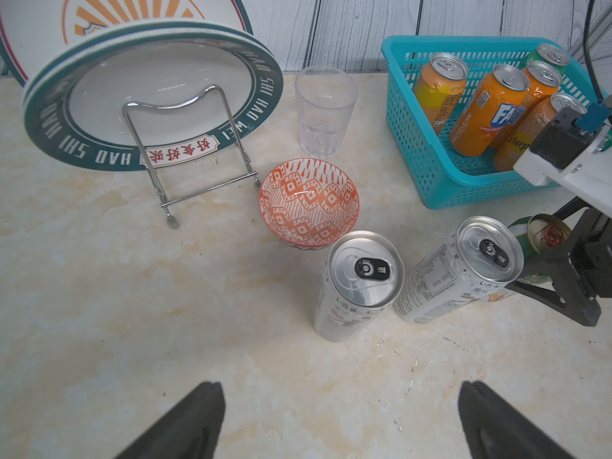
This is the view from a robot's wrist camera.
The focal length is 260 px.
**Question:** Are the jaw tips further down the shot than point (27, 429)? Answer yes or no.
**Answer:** No.

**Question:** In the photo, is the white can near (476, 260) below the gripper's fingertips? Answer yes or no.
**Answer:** No.

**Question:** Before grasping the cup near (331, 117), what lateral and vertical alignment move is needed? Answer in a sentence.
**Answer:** Aiming the tool tip at the cup near (331, 117) without moving forward requires 0.003 m left and 0.074 m up.

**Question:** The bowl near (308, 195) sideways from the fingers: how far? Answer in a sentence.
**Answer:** I need to move sideways to line up with the bowl near (308, 195), and the move is 0.034 m left.

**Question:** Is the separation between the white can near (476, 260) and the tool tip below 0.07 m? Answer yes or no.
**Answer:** no

